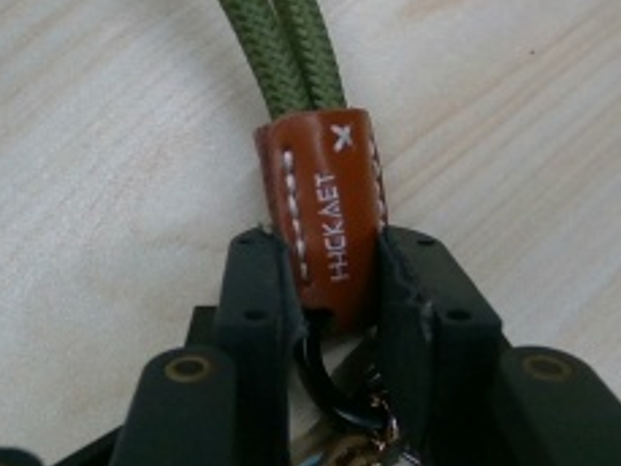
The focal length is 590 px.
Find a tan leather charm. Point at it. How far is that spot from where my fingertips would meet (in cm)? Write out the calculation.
Where the fingertips would meet: at (334, 272), depth ≈ 11.4 cm
Tan leather charm: at (315, 144), depth ≈ 8.4 cm
Forward = object depth − fingertip depth = 8.4 − 11.4 = -3.0 cm
Right of the fingertips ≈ -0.5 cm
Down from the fingertips ≈ -2.0 cm
Straight-line distance = √(forward² + right² + down²) = √((-3.0)² + (-0.5)² + (-2.0)²) = 3.6 cm
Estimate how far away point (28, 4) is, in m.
0.108
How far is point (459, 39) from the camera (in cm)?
12.0
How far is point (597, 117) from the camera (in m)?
0.123
